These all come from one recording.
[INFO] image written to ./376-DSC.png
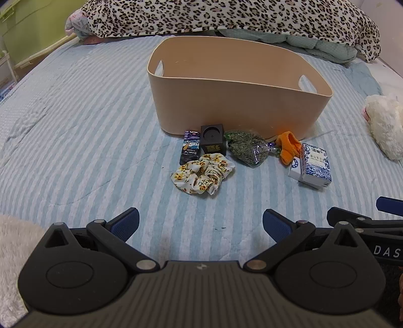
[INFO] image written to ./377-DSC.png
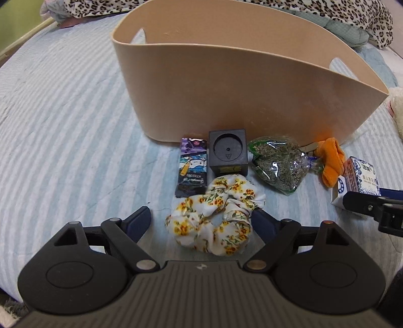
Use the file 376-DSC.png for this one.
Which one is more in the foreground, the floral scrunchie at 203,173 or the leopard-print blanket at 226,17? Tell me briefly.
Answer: Closer: the floral scrunchie
